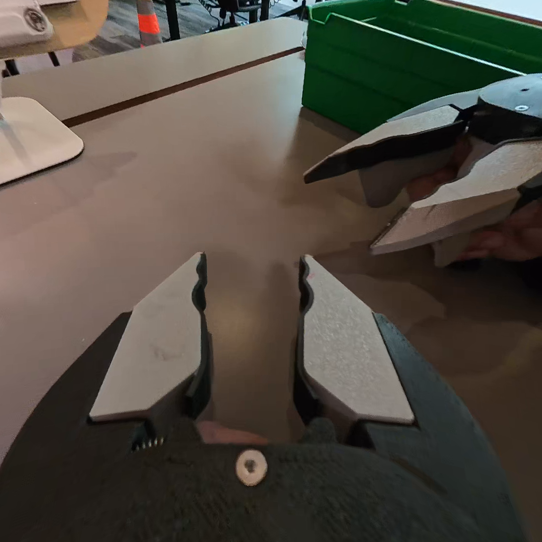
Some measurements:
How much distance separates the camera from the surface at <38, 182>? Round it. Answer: Approximately 25 cm.
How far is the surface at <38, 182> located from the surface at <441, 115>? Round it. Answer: Approximately 34 cm.
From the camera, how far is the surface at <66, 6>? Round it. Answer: Approximately 20 cm.
